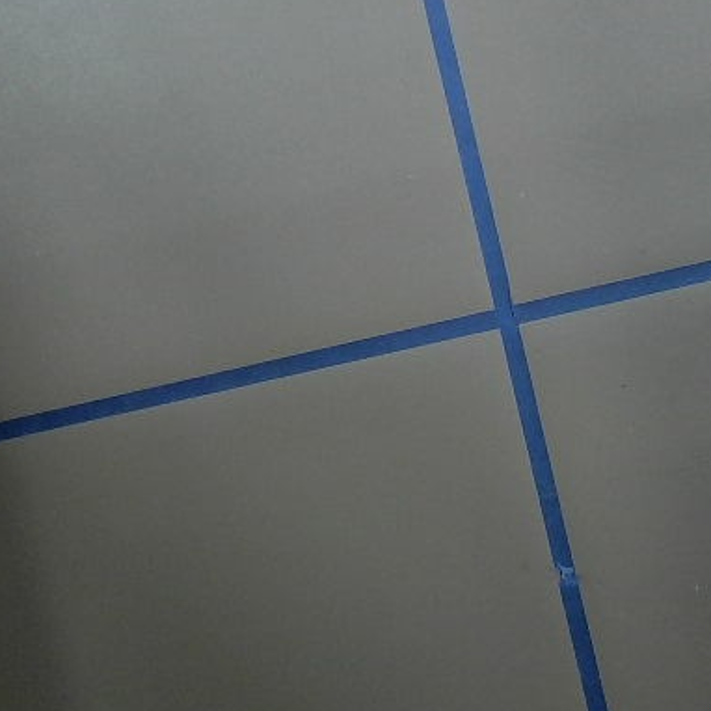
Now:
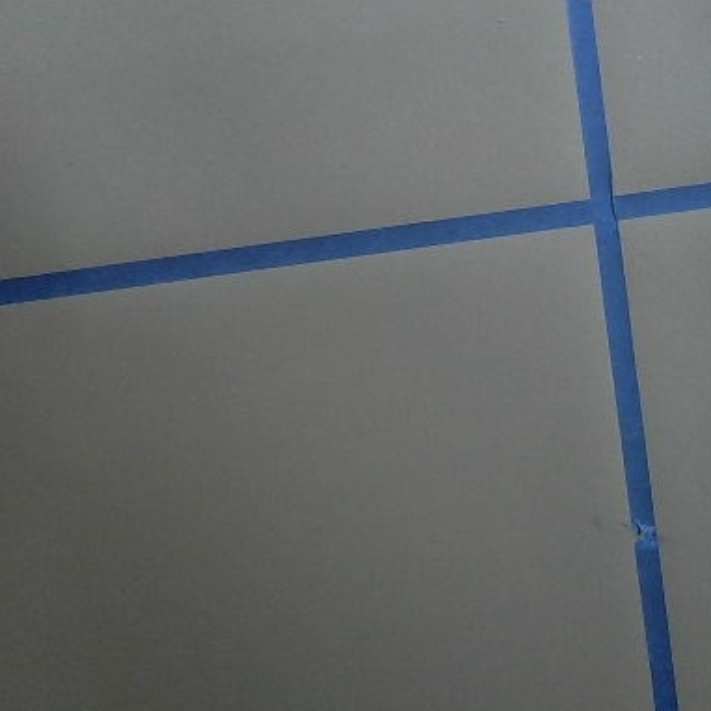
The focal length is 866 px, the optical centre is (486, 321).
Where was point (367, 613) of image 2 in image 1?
[350, 648]
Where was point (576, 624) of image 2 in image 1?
[517, 650]
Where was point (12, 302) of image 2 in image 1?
[68, 424]
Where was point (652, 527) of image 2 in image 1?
[571, 568]
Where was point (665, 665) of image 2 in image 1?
[594, 681]
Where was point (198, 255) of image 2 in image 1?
[199, 378]
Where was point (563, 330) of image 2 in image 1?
[483, 414]
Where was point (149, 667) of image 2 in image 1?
[189, 697]
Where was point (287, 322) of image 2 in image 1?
[270, 424]
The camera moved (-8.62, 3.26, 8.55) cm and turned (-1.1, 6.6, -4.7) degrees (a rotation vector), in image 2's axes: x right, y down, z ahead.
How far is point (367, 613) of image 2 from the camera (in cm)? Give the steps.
In image 1: (350, 648)
Lens distortion: small
With the camera's turn undone = (350, 648) rotated by (1.1, -6.6, 4.7) degrees = (220, 621)
Disparity in x = 220 - 367 = -147 px
Pixels from centre = 220 - 486 = -266 px
Depth = (focal length * move right - pixels from centre * move ahead) / disparity = (866 * (-8.62) - (-266) * 8.55) / (-147) = (-7464.92 - (-2274.3)) / (-147) = -5190.62 / (-147) = 35.3 cm
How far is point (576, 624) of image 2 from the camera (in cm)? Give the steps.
In image 1: (517, 650)
Lens distortion: small
With the camera's turn undone = (517, 650) rotated by (1.1, -6.6, 4.7) degrees = (391, 630)
Disparity in x = 391 - 576 = -185 px
Pixels from centre = 391 - 486 = -95 px
Depth = (focal length * move right - pixels from centre * move ahead) / disparity = (866 * (-8.62) - (-95) * 8.55) / (-185) = (-7464.92 - (-812.25)) / (-185) = -6652.67 / (-185) = 36.0 cm
